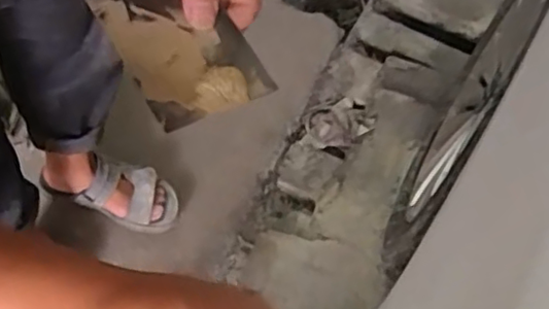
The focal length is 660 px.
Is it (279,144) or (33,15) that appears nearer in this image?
(33,15)

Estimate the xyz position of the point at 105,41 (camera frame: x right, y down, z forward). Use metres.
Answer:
(-0.220, -0.147, 0.837)

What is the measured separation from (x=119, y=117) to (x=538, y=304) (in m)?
0.97

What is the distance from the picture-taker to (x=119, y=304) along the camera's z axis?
0.27 meters

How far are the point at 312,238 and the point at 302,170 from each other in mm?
144

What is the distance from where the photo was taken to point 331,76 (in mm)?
1325

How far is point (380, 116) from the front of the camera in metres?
1.27

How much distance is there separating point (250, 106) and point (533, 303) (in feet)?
3.25

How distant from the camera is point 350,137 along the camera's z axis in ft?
4.16

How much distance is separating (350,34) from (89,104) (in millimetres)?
633

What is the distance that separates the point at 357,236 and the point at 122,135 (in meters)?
0.45

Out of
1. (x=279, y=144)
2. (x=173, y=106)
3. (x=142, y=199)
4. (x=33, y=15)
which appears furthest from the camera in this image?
(x=279, y=144)

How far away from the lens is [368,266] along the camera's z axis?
1.13 meters

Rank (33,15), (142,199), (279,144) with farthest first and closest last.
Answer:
(279,144), (142,199), (33,15)

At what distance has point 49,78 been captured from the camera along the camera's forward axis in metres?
0.86

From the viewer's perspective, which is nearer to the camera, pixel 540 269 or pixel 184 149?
pixel 540 269

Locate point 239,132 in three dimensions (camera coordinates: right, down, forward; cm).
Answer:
(-6.7, -4.2, 124.1)

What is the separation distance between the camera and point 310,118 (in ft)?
4.23

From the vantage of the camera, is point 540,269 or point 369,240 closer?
point 540,269

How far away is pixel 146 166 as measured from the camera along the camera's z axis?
1161 millimetres

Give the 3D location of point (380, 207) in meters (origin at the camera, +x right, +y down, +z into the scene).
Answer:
(0.188, 0.095, 1.195)

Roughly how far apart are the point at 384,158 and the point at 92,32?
24.19 inches

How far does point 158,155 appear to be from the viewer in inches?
46.38
